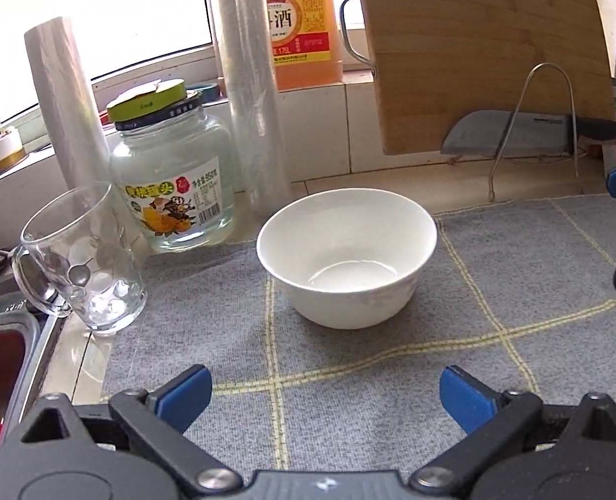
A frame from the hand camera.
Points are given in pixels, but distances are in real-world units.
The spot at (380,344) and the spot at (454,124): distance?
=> about 230mm
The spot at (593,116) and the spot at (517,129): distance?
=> about 152mm
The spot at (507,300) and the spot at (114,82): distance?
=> about 521mm
